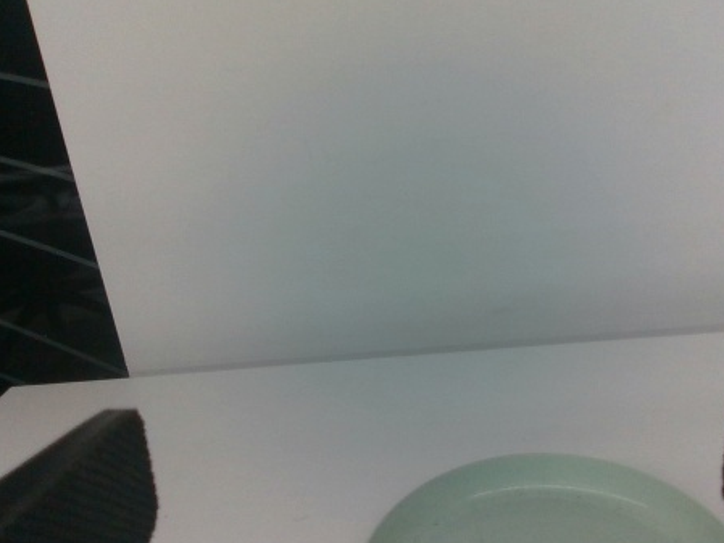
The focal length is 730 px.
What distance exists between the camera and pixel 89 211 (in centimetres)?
61.3

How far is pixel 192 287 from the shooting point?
0.63 m

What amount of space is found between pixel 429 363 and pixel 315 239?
0.14m

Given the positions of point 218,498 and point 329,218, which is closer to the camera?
point 218,498

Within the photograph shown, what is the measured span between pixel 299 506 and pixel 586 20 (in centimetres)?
39.6

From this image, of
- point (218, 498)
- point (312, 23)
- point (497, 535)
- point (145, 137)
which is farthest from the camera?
point (145, 137)

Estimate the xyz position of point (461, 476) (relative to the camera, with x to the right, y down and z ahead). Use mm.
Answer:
(59, 121, 428)

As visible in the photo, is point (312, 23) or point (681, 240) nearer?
point (312, 23)

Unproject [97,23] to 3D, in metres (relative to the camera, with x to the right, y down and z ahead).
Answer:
(-0.193, -0.183, 0.556)

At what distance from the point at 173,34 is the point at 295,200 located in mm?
152

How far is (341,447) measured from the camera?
0.49 m

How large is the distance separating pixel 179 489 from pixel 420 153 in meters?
0.30

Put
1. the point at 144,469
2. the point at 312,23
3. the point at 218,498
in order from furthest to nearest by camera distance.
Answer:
the point at 312,23, the point at 218,498, the point at 144,469

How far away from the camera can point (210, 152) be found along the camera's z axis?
588 mm

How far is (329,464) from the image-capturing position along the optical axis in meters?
0.47

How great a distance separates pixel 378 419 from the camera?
515mm

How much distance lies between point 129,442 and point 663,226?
0.56 metres

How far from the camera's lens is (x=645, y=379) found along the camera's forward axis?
519 mm

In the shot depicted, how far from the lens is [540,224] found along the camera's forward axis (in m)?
0.59

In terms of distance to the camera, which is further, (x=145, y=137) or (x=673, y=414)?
(x=145, y=137)

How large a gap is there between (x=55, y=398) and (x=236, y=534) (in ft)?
0.85

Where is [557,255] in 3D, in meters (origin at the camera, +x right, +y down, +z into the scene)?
(0.164, -0.014, 0.603)

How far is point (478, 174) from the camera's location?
582 mm
